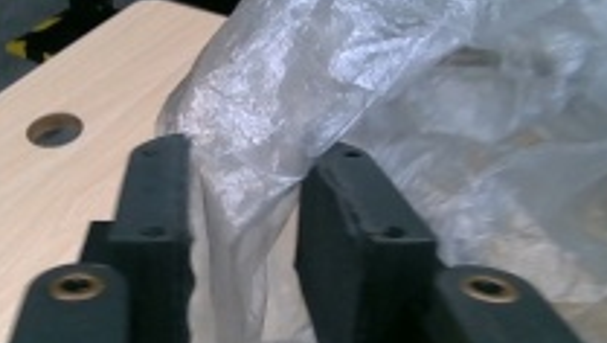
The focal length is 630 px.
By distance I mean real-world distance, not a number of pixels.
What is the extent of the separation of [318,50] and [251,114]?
0.79 inches

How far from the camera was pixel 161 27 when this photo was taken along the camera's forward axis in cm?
67.0

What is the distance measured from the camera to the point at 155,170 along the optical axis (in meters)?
0.091

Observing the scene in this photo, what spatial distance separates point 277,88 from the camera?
0.122 m

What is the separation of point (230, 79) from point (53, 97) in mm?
489

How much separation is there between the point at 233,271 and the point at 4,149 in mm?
465

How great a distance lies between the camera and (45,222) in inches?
17.56

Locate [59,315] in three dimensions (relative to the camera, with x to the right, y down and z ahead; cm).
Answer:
(-2.5, 1.5, 6.3)

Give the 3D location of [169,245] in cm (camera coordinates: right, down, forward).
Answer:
(-1.6, 0.9, 7.5)

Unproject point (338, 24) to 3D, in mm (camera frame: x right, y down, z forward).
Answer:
(7, -30, 133)

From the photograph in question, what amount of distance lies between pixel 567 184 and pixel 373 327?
114 millimetres

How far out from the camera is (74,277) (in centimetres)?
7.0

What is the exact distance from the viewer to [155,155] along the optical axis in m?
0.096

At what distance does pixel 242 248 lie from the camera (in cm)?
10.2

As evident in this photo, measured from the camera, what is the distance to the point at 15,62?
1729mm

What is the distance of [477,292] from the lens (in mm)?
78
